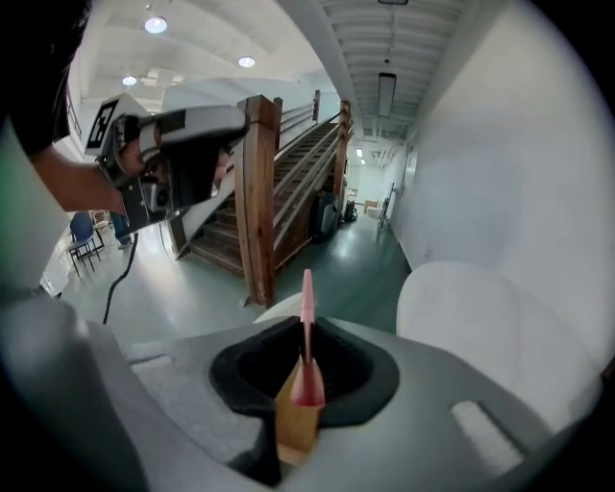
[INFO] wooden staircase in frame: Y.
